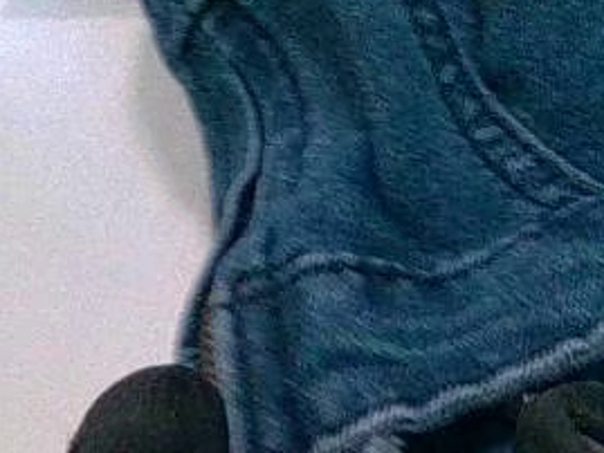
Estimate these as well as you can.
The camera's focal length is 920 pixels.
<question>Answer this for the image: the spot at pixel x=263, y=364 closer to the camera than the spot at pixel x=95, y=39?
(1) Yes
(2) No</question>
<answer>(1)</answer>
<question>Between the spot at pixel x=407, y=393 and the spot at pixel x=441, y=241, which is further from where the shot was taken?
(1) the spot at pixel x=407, y=393
(2) the spot at pixel x=441, y=241</question>
<answer>(2)</answer>
<question>Work out how far the spot at pixel x=41, y=297 is from the camera's viewpoint.
(1) 101 millimeters
(2) 243 millimeters
(3) 377 millimeters
(4) 157 millimeters</question>
<answer>(2)</answer>
<question>So how far away from us is the spot at pixel x=304, y=173 in this picture?
(1) 128 millimeters
(2) 61 millimeters</question>
<answer>(1)</answer>
<question>In this picture, how far from the camera is the spot at pixel x=584, y=294?
(1) 71 millimeters
(2) 110 millimeters
(3) 46 millimeters</question>
<answer>(2)</answer>
